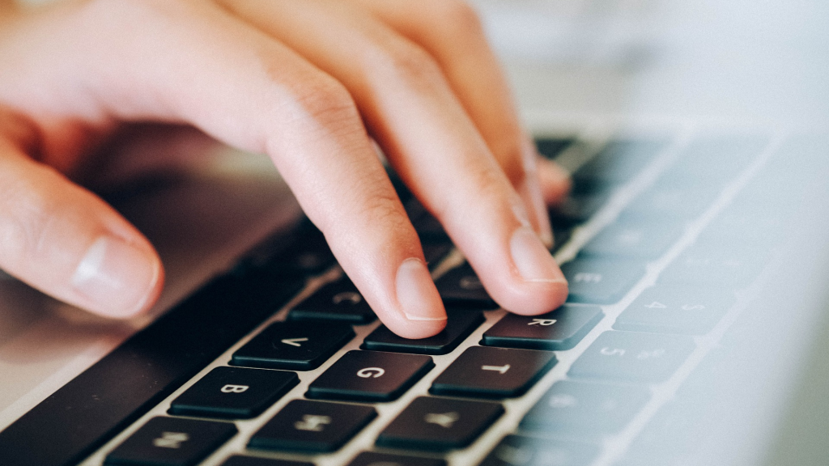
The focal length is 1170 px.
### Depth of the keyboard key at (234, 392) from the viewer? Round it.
approximately 19 centimetres

